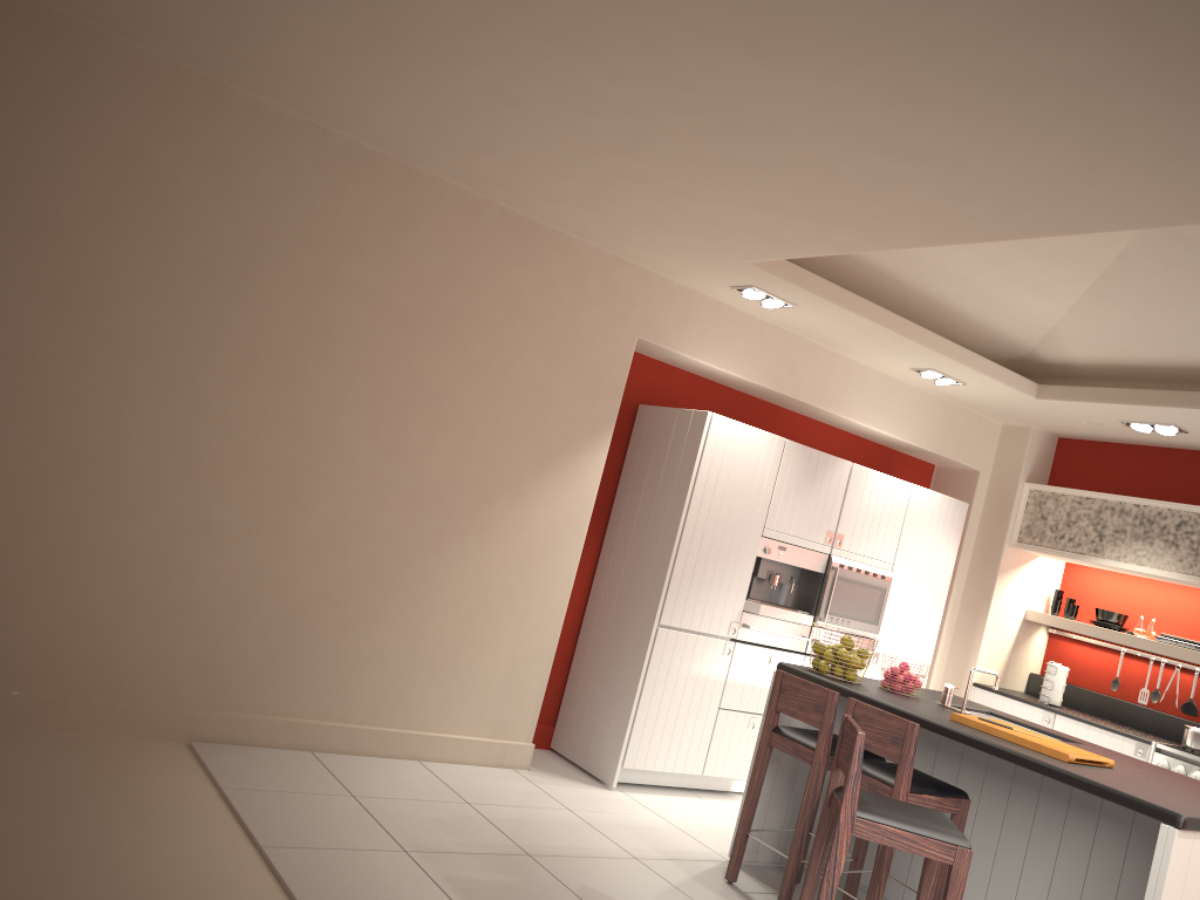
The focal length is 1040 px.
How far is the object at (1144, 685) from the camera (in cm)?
762.9
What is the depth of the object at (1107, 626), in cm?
774.7
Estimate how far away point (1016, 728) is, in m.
4.612
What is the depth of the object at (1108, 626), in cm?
774.7
